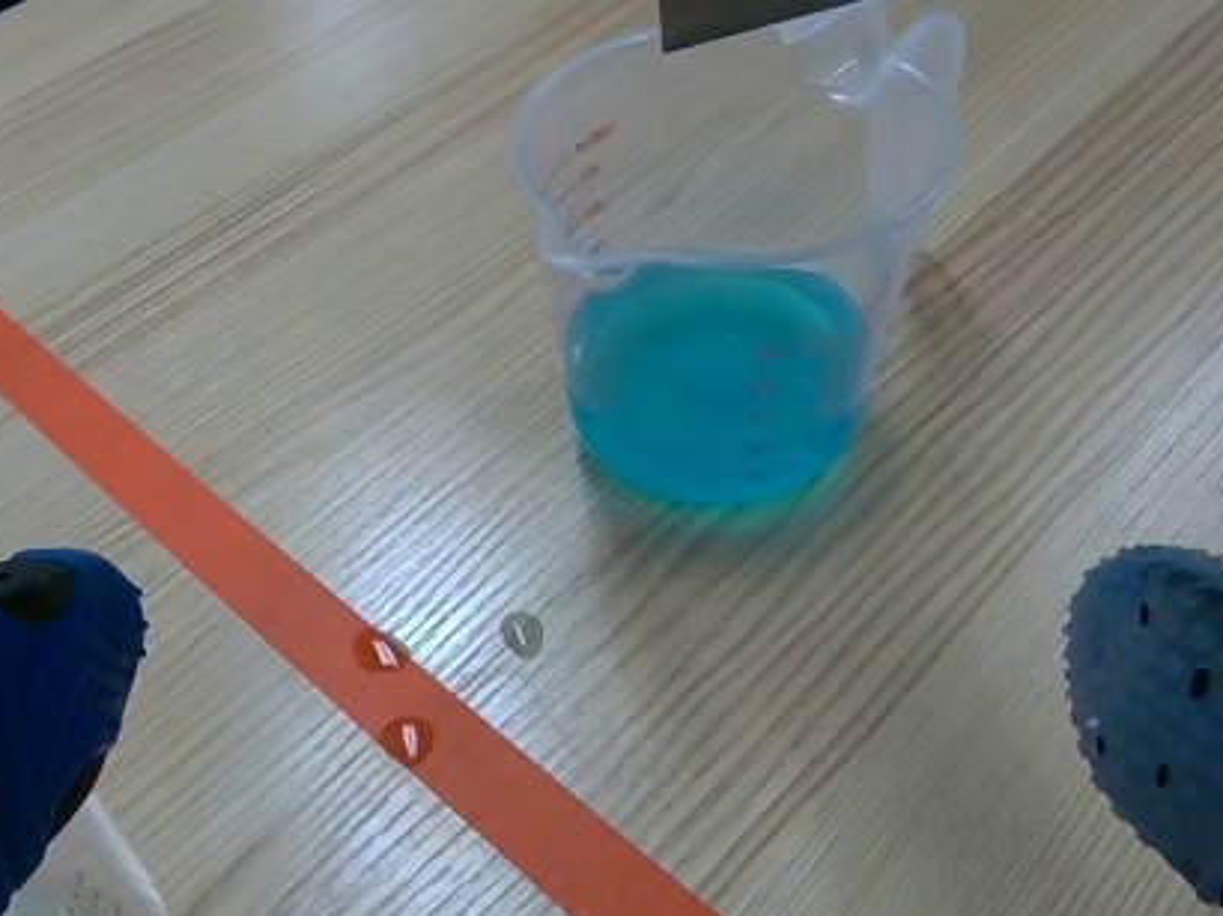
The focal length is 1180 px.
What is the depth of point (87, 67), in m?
0.47
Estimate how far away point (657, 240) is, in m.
0.32
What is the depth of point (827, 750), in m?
0.25
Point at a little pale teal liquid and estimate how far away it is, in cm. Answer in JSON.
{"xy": [714, 374], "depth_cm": 25.4}
